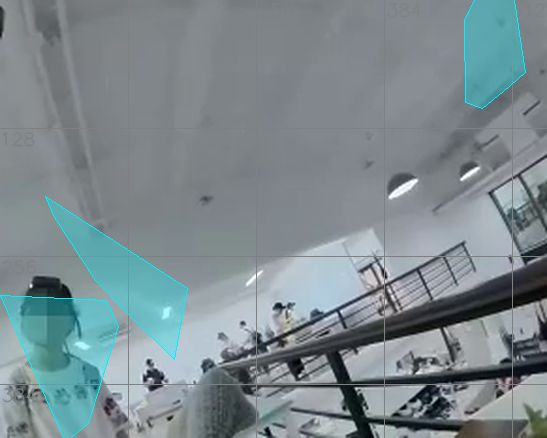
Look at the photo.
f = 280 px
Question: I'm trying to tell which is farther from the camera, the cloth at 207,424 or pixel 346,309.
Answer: pixel 346,309

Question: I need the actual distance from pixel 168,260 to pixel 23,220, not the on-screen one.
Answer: approximately 1.96 m

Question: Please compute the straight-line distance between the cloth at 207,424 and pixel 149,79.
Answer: approximately 2.84 m

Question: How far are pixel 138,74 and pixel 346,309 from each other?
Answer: approximately 4.46 m

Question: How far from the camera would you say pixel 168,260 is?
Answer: approximately 3.79 m

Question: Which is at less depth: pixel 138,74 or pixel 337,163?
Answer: pixel 138,74

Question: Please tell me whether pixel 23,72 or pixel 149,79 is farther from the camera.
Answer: pixel 149,79

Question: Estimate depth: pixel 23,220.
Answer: approximately 2.47 m

